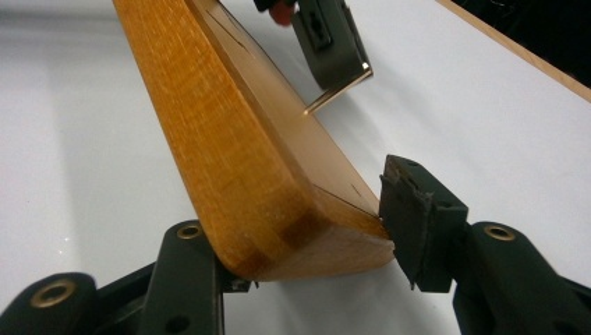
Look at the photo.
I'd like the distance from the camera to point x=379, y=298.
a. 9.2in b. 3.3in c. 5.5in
c
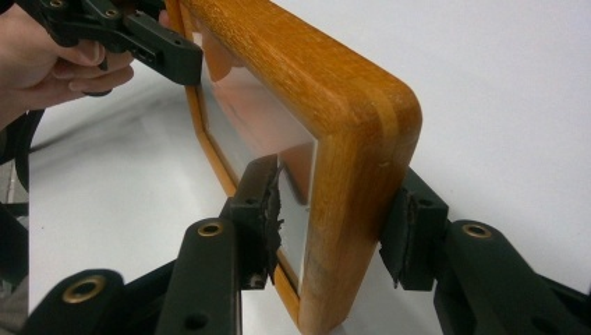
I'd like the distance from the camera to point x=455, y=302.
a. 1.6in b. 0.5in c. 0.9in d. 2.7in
d
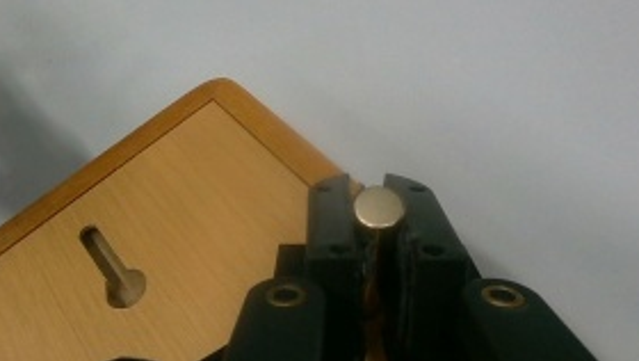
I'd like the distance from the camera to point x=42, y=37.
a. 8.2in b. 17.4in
a
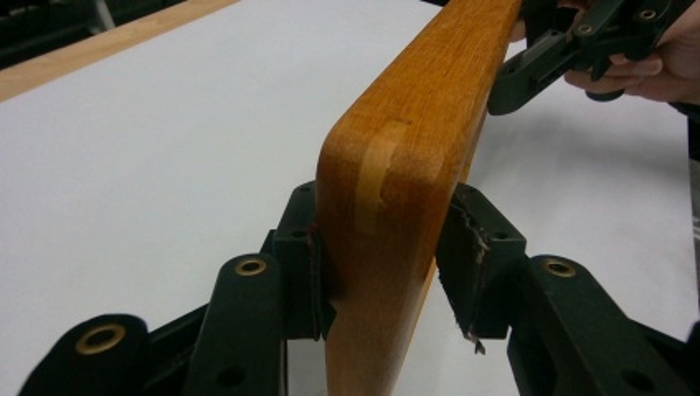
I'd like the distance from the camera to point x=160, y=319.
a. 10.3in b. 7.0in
b
